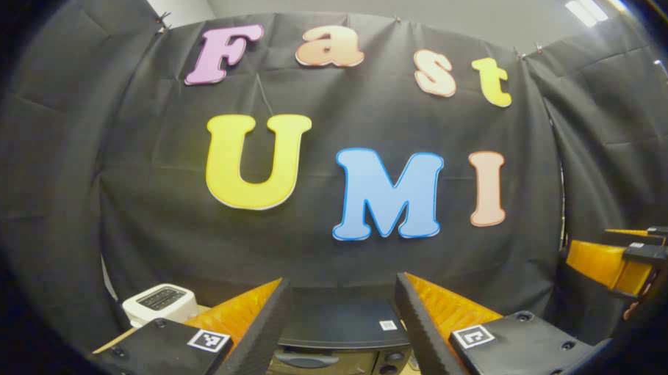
[INFO] the electric oven z-depth: 342 mm.
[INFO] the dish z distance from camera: Can't see any dish.
